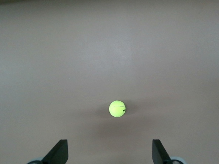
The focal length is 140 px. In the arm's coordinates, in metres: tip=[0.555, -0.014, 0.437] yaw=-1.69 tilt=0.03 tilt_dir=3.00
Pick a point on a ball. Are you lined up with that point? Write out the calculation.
Ball: at (117, 108)
Going straight down, the gripper lands at: (117, 89)
Gap right in the picture: about 0.000 m
Gap up in the picture: about -0.066 m
Picture right, in the arm's axes = (cos(yaw), sin(yaw)) = (cos(-1.69), sin(-1.69)) = (-0.119, -0.993)
Picture up, in the arm's axes = (-sin(yaw), cos(yaw)) = (0.993, -0.119)
Move = gap right * picture right + gap up * picture up = 0.000 * (-0.119, -0.993) + (-0.066) * (0.993, -0.119) = (-0.066, 0.008) m
Target = tip + move = (0.555, -0.014) + (-0.066, 0.008) = (0.489, -0.006) m
Length of the move = sqrt((-0.066)^2 + 0.008^2) = 0.066 m
Lined up (within 0.02 m)? 0.066 >= 0.02, so no
